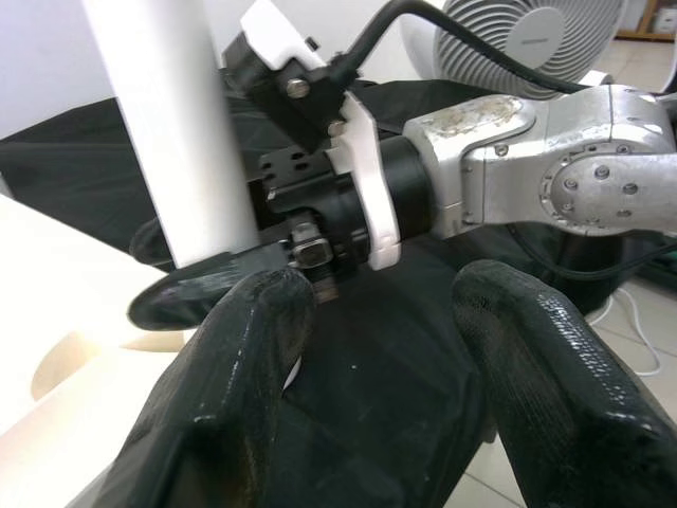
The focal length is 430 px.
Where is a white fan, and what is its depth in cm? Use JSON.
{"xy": [540, 36], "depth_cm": 48.6}
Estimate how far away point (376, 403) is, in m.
0.200
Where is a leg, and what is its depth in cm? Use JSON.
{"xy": [170, 118], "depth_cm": 15.7}
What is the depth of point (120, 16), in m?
0.140
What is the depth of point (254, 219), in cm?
19.5
